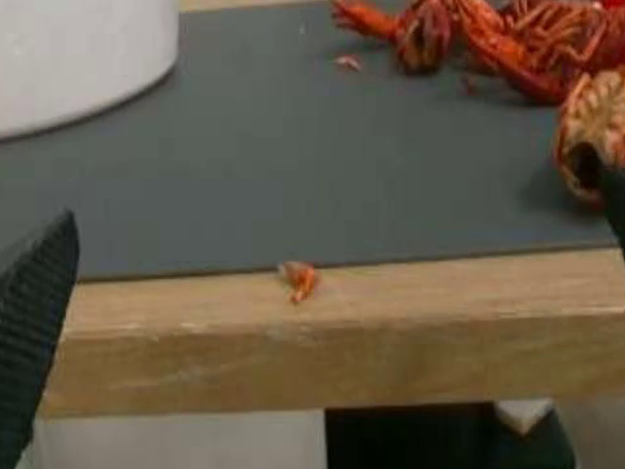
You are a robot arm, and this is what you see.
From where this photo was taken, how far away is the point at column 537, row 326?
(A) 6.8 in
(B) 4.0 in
(A) 6.8 in
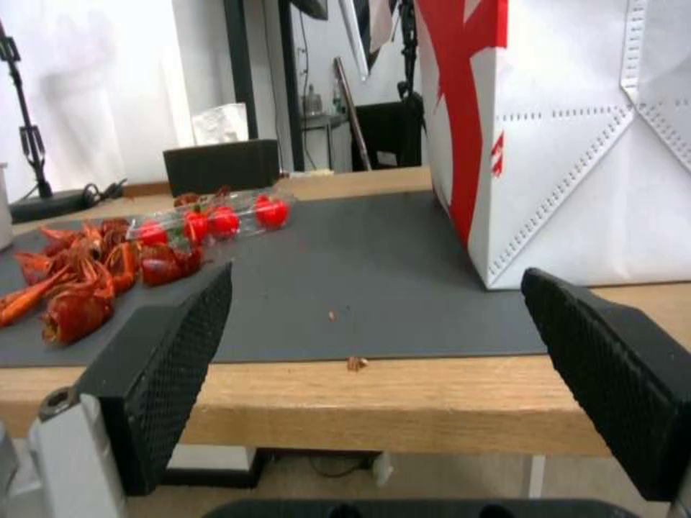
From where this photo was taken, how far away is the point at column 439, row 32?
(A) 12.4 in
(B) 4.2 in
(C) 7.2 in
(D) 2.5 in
(A) 12.4 in
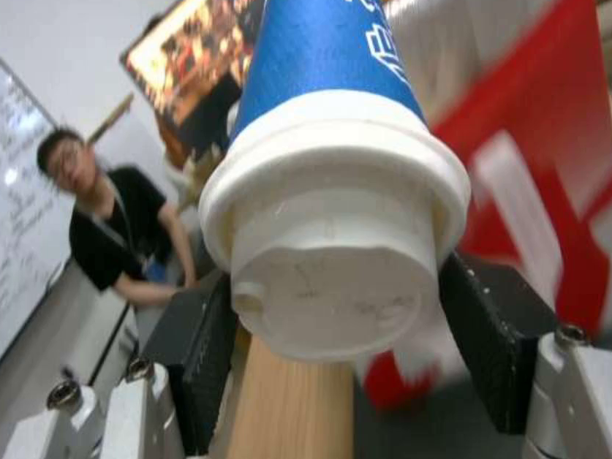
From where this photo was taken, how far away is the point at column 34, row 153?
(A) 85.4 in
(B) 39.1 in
(A) 85.4 in
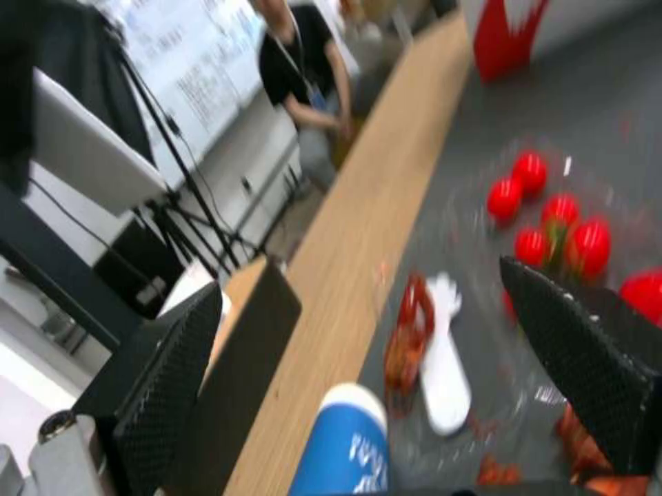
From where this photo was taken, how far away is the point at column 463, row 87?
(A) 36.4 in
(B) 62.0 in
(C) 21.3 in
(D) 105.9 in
(C) 21.3 in
